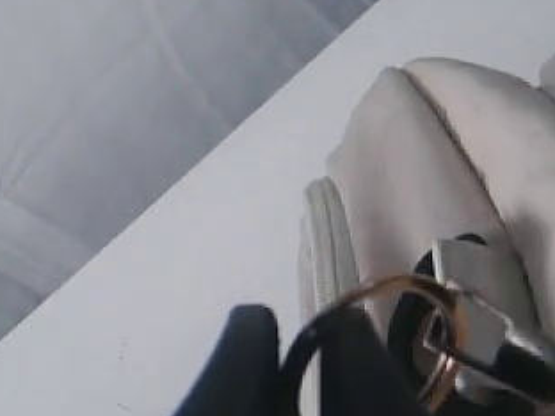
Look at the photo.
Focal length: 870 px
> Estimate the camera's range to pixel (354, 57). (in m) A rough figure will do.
Roughly 0.61 meters.
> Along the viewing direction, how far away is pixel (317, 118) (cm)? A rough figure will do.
I'd estimate 60 centimeters.
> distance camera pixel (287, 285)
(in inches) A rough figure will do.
20 inches.
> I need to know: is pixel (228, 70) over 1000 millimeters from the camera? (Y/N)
N.
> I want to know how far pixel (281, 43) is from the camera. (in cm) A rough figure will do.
It's about 69 centimeters away.
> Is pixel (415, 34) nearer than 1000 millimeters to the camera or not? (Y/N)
Y.
